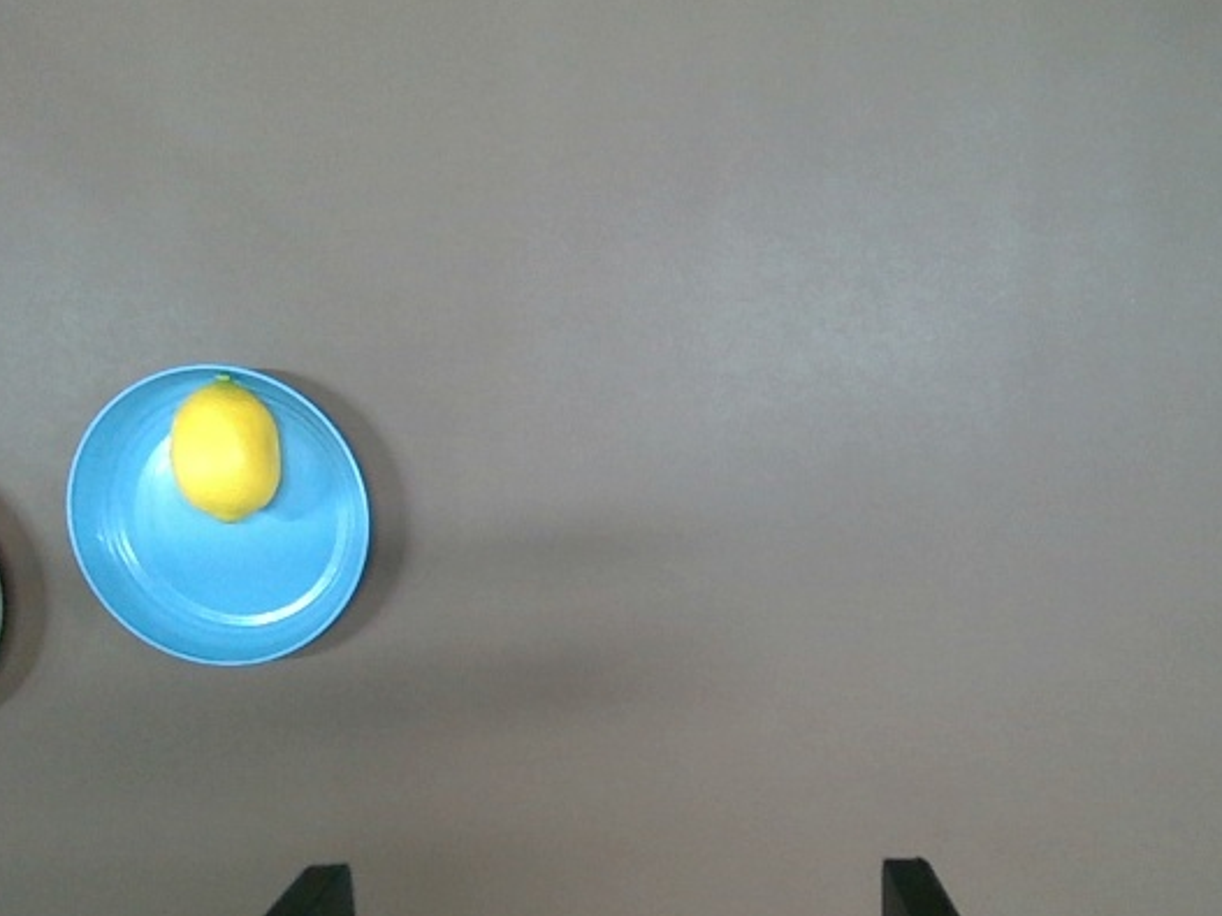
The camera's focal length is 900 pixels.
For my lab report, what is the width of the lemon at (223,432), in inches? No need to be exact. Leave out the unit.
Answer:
3
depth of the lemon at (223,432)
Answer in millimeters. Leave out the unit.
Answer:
544
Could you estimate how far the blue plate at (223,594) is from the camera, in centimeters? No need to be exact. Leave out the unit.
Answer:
61
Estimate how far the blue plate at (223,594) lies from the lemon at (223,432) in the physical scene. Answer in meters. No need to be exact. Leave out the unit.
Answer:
0.12
